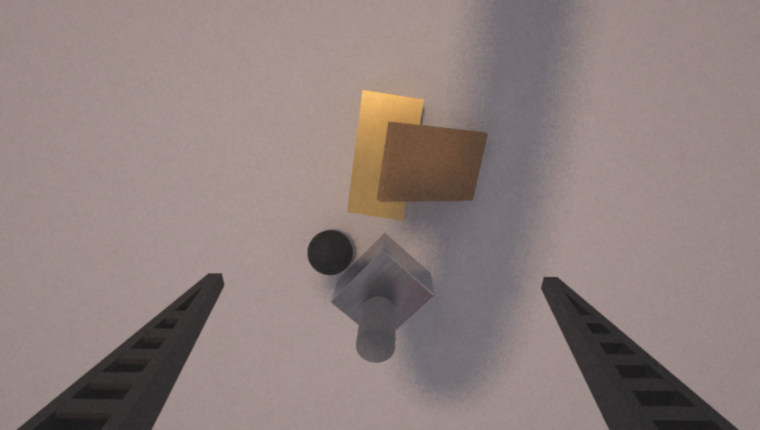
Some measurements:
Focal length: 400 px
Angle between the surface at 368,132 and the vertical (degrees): 90
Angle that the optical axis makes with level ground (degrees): 73
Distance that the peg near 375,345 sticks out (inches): 2
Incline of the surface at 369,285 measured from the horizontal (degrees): 0
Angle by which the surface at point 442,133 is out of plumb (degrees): 57
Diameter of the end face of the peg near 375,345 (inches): 1
